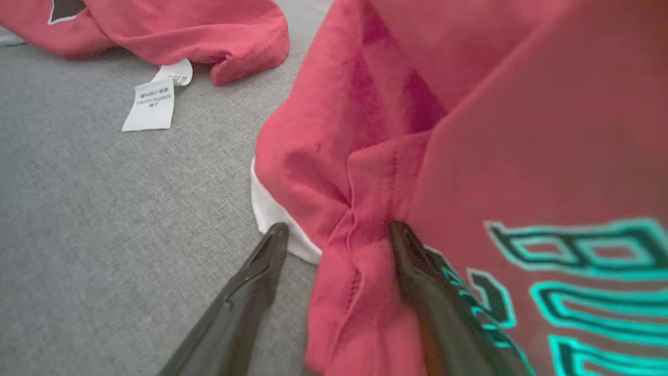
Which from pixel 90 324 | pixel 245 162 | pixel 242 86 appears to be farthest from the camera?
pixel 242 86

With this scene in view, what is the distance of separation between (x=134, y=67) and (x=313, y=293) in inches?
7.65

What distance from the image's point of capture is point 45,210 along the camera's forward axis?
10.3 centimetres

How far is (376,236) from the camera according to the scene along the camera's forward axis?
9.6cm

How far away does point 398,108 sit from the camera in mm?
92

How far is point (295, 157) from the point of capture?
0.090m

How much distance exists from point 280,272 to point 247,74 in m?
0.140

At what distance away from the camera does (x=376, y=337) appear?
78 millimetres

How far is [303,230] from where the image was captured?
97mm

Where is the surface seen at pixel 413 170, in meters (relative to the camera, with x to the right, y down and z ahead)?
(0.028, -0.014, 0.091)

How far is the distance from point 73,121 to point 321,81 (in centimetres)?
14.4

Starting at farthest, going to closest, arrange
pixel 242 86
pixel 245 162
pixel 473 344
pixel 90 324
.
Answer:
1. pixel 242 86
2. pixel 245 162
3. pixel 90 324
4. pixel 473 344

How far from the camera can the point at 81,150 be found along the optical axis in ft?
0.403

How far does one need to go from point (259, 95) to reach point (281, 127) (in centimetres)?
7.5

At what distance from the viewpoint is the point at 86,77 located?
6.29 inches

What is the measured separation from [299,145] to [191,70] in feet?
0.396

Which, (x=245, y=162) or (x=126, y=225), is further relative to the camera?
(x=245, y=162)

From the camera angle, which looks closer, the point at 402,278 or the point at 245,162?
the point at 402,278

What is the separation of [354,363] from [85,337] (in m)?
0.085

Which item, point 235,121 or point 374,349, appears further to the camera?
point 235,121

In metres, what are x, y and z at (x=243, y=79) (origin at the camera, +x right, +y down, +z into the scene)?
(-0.058, -0.083, 0.163)

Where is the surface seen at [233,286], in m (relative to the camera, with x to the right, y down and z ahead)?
(-0.030, 0.023, 0.075)

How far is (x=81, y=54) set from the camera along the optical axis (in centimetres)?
16.8
